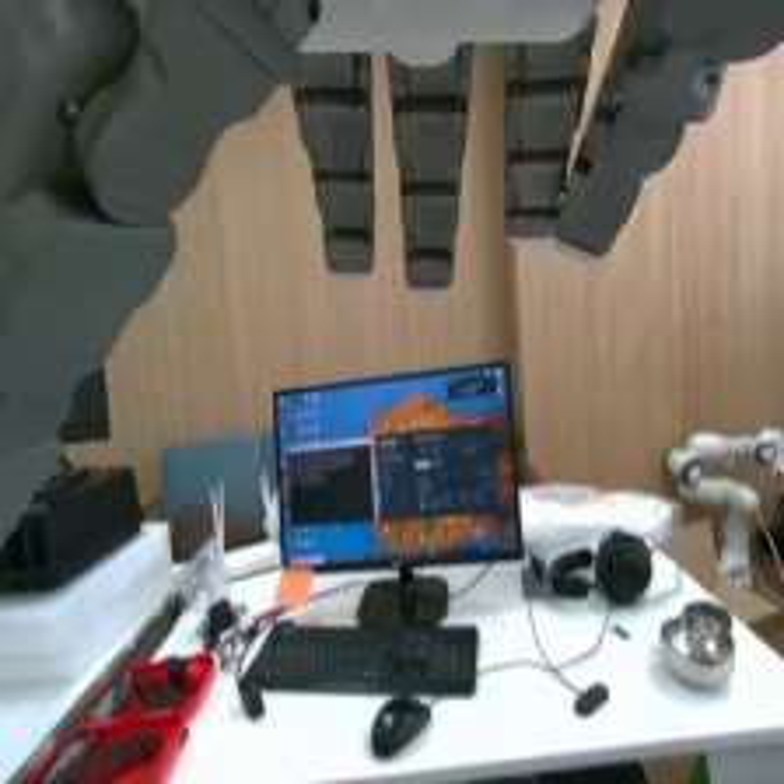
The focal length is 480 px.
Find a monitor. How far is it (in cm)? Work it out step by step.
Position in the image: (397, 470)
Edges: (279, 477), (513, 460)
Span in the image = sqrt((513 - 279)**2 + (477 - 460)**2) = 235 px
Physical span ~ 52.9 cm
Depth = focal length * physical span / span in the image = 480 * 52.9 / 235 = 108.1 cm
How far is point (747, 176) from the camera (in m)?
2.45
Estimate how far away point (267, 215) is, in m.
2.75
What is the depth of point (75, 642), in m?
1.00
